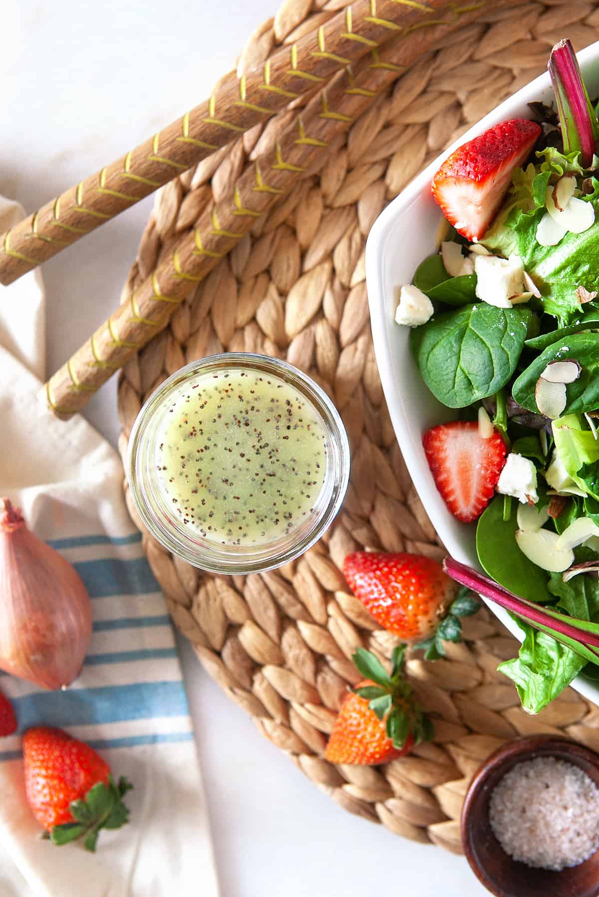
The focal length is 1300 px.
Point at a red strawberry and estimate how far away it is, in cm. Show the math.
Position in the image: (71, 787)
Edge pixels: (29, 729), (100, 828)
Apparent size = √((100 − 29)² + (828 − 729)²) = 122 px
True size ≈ 4.5 cm
Depth = focal length × true size / apparent size = 1300 × 4.5 / 122 = 48.0 cm
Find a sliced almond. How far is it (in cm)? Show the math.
Position in the image: (544, 550)
Edge pixels: (515, 532), (570, 566)
Apparent size = √((570 − 515)² + (566 − 532)²) = 65 px
True size ≈ 2.1 cm
Depth = focal length × true size / apparent size = 1300 × 2.1 / 65 = 42.0 cm
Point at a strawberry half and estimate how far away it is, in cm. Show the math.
Position in the image: (482, 175)
Edge pixels: (448, 221), (523, 118)
Apparent size = √((523 − 448)² + (221 − 118)²) = 127 px
True size ≈ 3.9 cm
Depth = focal length × true size / apparent size = 1300 × 3.9 / 127 = 39.9 cm
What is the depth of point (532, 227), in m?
0.401
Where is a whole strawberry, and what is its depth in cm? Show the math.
Position in the image: (410, 597)
Edge pixels: (345, 559), (460, 628)
Apparent size = √((460 − 345)² + (628 − 559)²) = 134 px
True size ≈ 4.7 cm
Depth = focal length × true size / apparent size = 1300 × 4.7 / 134 = 45.6 cm
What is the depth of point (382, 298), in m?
0.403
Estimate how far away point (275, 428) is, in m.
0.443
